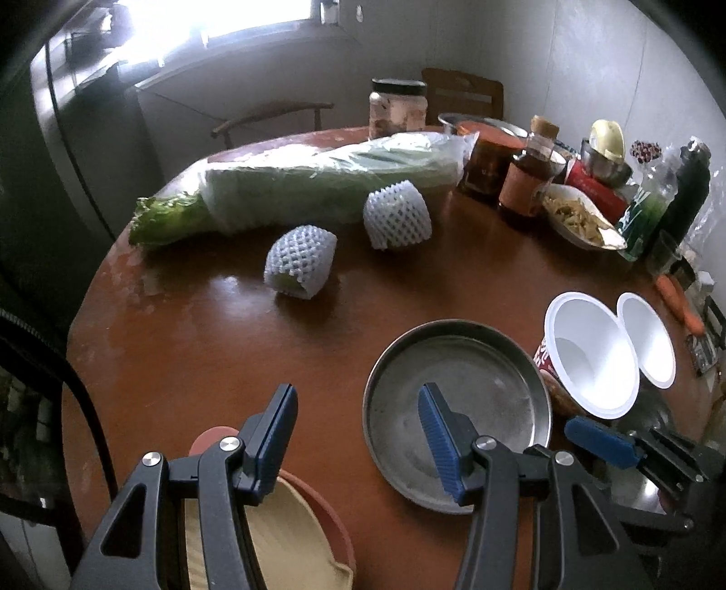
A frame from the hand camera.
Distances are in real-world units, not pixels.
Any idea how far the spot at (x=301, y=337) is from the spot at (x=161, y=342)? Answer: 5.5 in
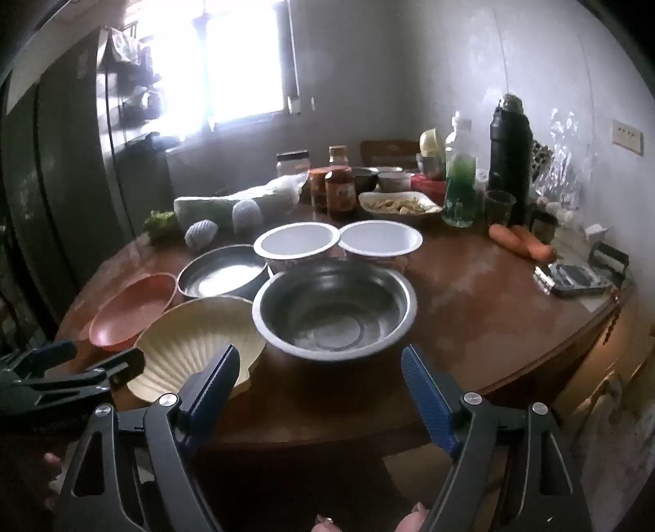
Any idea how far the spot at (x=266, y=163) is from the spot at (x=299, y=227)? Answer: 48.3 in
